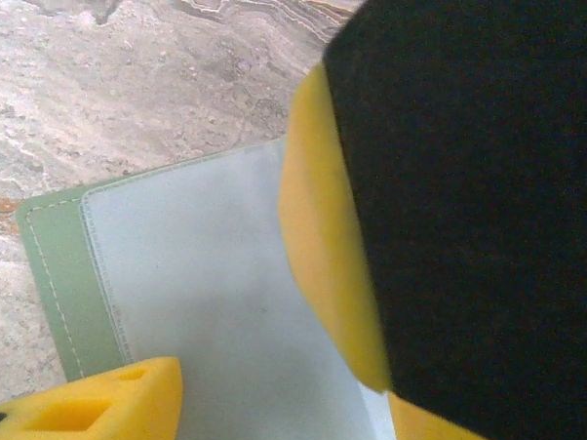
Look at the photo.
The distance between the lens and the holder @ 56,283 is 103 mm.
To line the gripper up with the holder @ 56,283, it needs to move 62 mm left.
